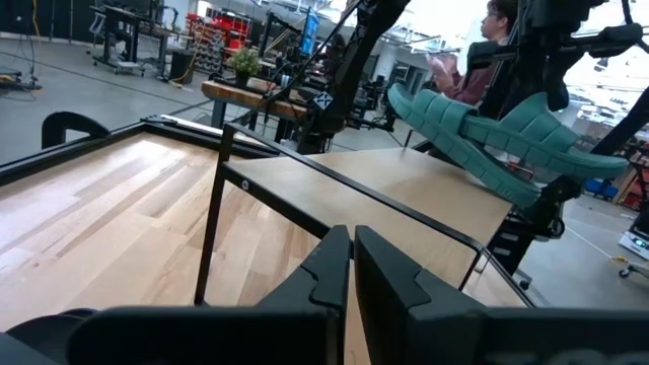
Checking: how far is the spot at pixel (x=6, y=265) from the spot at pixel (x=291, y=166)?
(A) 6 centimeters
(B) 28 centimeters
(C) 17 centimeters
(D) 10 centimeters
(B) 28 centimeters

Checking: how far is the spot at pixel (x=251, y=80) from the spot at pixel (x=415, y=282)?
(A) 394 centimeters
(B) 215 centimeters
(B) 215 centimeters

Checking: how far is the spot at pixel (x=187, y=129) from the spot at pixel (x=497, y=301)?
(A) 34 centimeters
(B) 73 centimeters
(B) 73 centimeters

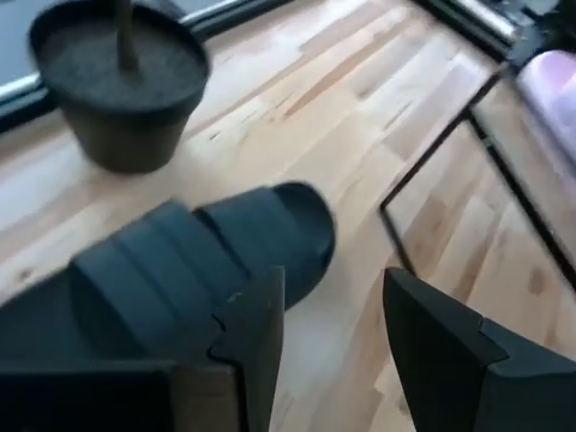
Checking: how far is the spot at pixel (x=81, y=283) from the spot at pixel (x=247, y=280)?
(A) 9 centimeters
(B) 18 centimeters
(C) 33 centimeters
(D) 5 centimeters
(A) 9 centimeters

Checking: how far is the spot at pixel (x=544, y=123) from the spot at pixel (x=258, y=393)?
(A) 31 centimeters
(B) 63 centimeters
(A) 31 centimeters

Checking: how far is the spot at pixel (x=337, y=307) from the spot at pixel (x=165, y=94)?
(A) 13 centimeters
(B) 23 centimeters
(B) 23 centimeters

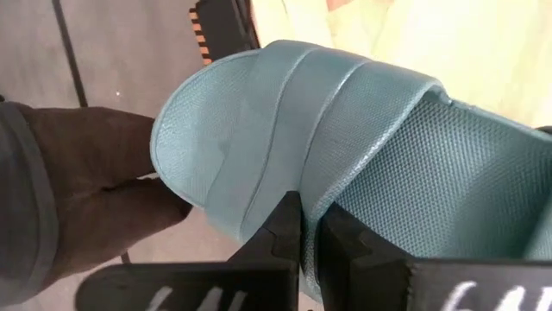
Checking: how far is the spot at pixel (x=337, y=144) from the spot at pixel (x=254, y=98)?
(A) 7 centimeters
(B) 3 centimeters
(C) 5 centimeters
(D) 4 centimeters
(C) 5 centimeters

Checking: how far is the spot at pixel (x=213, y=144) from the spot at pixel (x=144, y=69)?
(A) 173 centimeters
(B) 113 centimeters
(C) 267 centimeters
(A) 173 centimeters

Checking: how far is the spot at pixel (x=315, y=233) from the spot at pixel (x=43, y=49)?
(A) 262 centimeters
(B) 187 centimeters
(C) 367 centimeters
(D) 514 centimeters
(A) 262 centimeters

